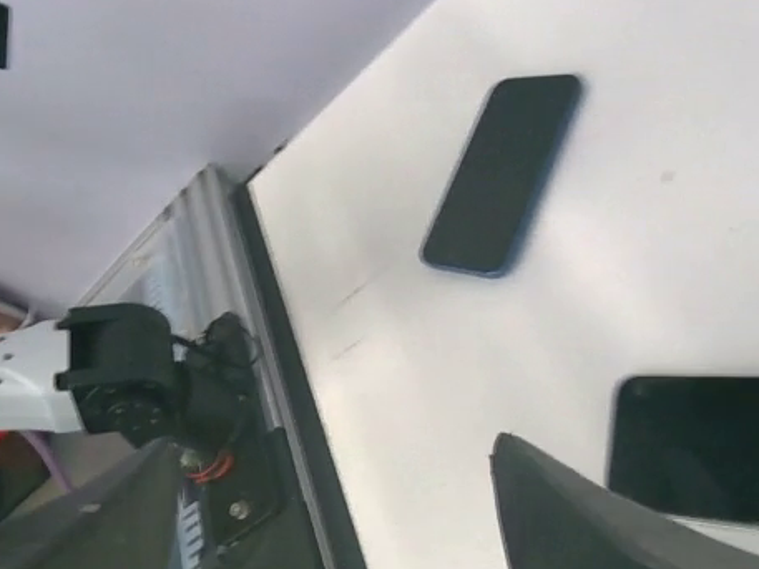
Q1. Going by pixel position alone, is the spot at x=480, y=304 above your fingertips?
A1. yes

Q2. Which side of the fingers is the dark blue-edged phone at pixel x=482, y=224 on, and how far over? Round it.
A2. 0.09m to the right

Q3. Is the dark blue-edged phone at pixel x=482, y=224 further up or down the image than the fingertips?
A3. up

